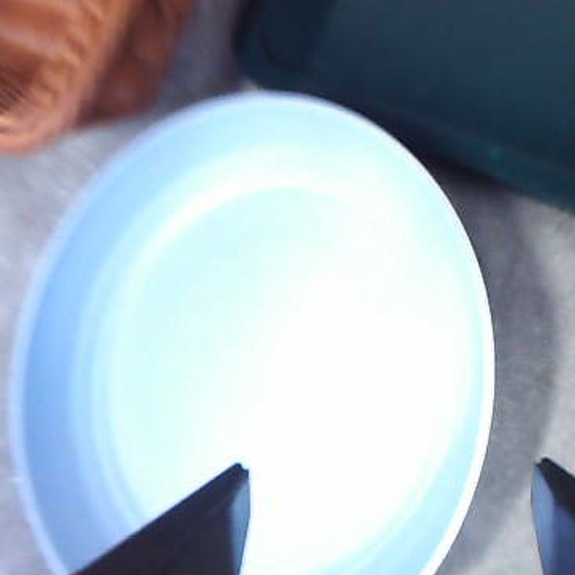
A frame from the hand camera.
Is the plate at (258, 295) less than 40 cm from where the fingers end? Write 1 for yes and 0 for no.
1
What move do the gripper fingers need, in their own frame, to reach the basket at (34, 45)?
17.1 cm left, then 6.8 cm up, then 26.3 cm forward
